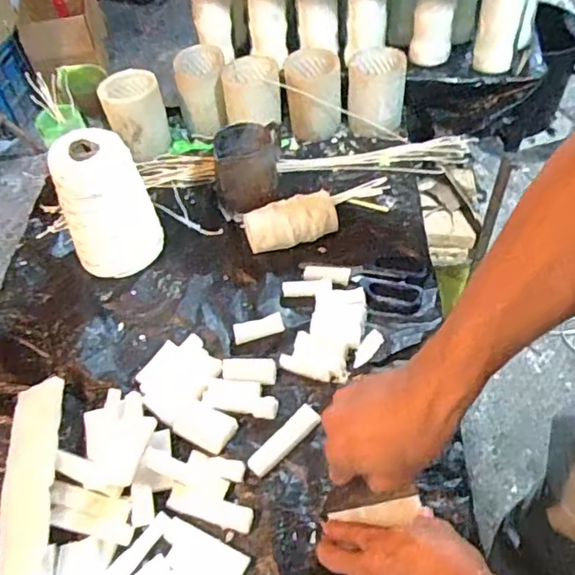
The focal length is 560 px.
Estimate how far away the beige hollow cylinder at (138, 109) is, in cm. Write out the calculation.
Endpoints: (119, 71), (153, 159)
Actual size ≈ 15.1 cm
Size in the image = √((153 − 119)² + (159 − 71)²) = 94 px
Depth = focal length × actual size ÷ size in the image = 560 × 15.1 ÷ 94 = 90.0 cm
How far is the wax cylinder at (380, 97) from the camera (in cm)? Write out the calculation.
Endpoints: (377, 47), (376, 137)
Actual size ≈ 14.8 cm
Size in the image = √((377 − 376)² + (137 − 47)²) = 90 px
Depth = focal length × actual size ÷ size in the image = 560 × 14.8 ÷ 90 = 92.1 cm
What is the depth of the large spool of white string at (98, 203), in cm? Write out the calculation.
Endpoints: (76, 129), (133, 275)
Actual size ≈ 20.9 cm
Size in the image = √((133 − 76)² + (275 − 129)²) = 157 px
Depth = focal length × actual size ÷ size in the image = 560 × 20.9 ÷ 157 = 74.5 cm
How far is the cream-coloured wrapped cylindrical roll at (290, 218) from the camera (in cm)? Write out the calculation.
Endpoints: (245, 235), (336, 209)
Actual size ≈ 13.3 cm
Size in the image = √((336 − 245)² + (235 − 209)²) = 95 px
Depth = focal length × actual size ÷ size in the image = 560 × 13.3 ÷ 95 = 78.4 cm
